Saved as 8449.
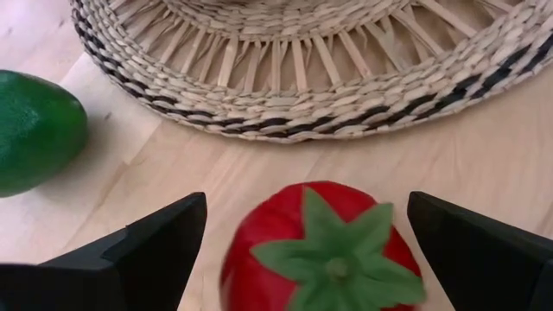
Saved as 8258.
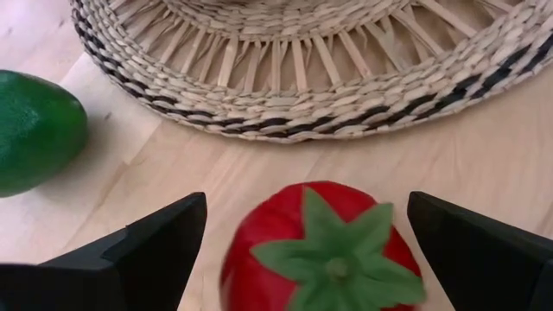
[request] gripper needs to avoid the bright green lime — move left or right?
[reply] Right
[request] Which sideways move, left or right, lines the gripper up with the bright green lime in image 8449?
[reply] Left
